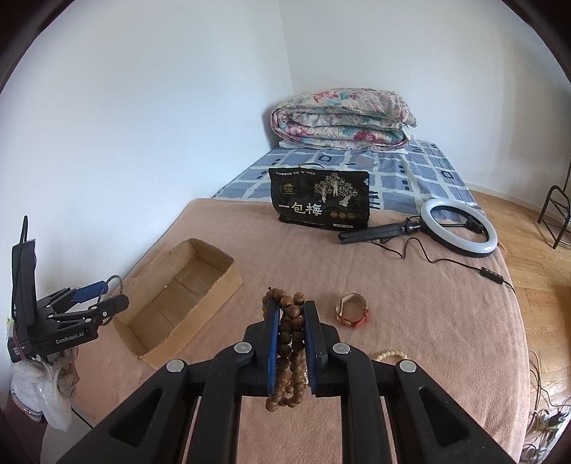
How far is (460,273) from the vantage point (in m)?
0.367

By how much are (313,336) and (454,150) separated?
5.692 ft

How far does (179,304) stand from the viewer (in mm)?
403

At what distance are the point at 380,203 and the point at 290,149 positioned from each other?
0.708 metres

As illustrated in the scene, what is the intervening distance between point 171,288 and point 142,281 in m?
0.072

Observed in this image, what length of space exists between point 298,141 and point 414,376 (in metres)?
1.193

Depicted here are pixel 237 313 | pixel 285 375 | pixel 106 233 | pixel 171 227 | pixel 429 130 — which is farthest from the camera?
pixel 429 130

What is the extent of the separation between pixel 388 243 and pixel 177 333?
46.7 cm

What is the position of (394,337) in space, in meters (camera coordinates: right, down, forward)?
(0.172, 0.144, 0.303)

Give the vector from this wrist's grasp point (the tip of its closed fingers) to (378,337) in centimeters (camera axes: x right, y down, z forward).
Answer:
(14.5, 10.6, 18.1)

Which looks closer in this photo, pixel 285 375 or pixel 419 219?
pixel 285 375

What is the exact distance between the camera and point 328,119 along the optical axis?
962 millimetres

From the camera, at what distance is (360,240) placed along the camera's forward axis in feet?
1.579

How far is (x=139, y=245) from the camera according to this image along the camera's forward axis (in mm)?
545

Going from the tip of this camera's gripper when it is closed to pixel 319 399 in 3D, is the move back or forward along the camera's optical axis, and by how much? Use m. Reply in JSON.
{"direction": "forward", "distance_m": 0.123}

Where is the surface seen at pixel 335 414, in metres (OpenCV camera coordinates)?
(0.066, 0.228, 0.231)

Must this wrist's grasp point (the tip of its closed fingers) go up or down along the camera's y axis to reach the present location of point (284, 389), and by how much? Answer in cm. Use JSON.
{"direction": "down", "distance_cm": 4.6}

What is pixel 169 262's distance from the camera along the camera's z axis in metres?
0.448

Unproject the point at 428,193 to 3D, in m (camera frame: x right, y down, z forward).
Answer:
(0.493, -0.189, 0.637)

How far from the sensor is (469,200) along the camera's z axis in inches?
23.44

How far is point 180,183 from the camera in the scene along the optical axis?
2.156 feet

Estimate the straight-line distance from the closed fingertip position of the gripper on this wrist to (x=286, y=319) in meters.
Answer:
0.012

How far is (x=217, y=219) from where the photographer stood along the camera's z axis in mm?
631

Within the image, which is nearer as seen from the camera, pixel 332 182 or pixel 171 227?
pixel 332 182

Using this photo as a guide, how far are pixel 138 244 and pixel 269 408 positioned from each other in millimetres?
619

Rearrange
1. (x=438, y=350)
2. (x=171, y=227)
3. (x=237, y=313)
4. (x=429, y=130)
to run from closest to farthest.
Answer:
(x=438, y=350), (x=237, y=313), (x=171, y=227), (x=429, y=130)

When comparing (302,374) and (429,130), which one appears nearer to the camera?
(302,374)
